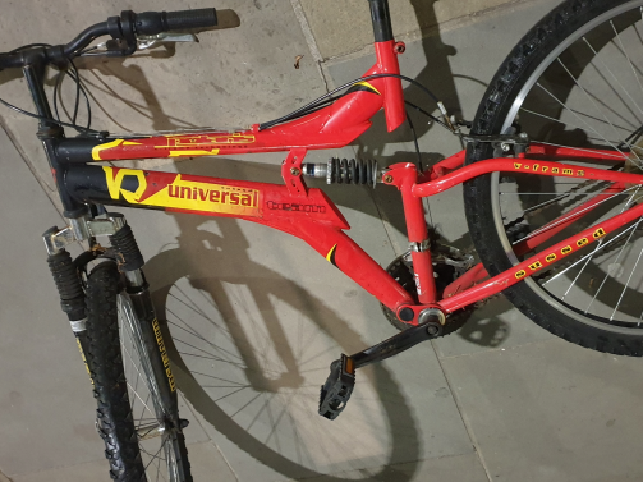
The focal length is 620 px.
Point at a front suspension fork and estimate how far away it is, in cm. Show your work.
Pixel: (133, 290)
Edges: (72, 221), (184, 426)
Span in pixels = √((184 - 72)² + (426 - 221)²) = 234 px
Actual span ≈ 37.0 cm
Distance = focal length · actual span / span in pixels = 620 · 37.0 / 234 = 98.0 cm
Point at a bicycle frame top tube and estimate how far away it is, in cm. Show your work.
Pixel: (257, 139)
Edges: (63, 163), (400, 99)
Span in pixels = √((400 - 63)² + (163 - 99)²) = 343 px
Actual span ≈ 49.8 cm
Distance = focal length · actual span / span in pixels = 620 · 49.8 / 343 = 90.0 cm
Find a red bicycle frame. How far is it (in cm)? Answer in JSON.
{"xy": [322, 215], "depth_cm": 93.6}
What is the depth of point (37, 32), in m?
1.020
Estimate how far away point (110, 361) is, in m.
0.982
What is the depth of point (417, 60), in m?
1.020
